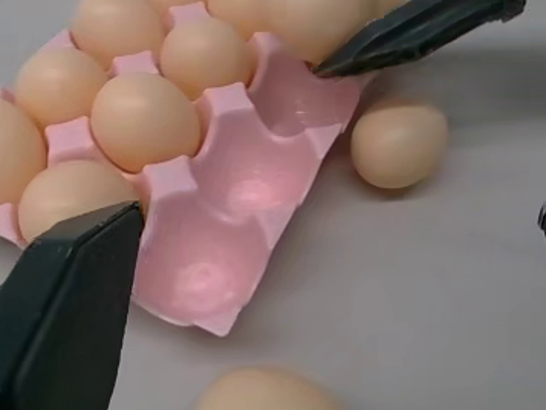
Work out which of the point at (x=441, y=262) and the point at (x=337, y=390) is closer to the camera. point at (x=337, y=390)
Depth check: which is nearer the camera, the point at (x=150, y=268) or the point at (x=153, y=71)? point at (x=150, y=268)
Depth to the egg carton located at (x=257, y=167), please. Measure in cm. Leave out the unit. 24.9
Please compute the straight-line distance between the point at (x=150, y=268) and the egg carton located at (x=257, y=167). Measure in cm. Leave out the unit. 6.5
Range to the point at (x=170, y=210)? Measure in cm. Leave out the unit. 21.8
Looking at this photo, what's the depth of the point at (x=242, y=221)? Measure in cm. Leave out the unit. 22.0
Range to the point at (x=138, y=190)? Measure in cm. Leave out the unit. 22.2
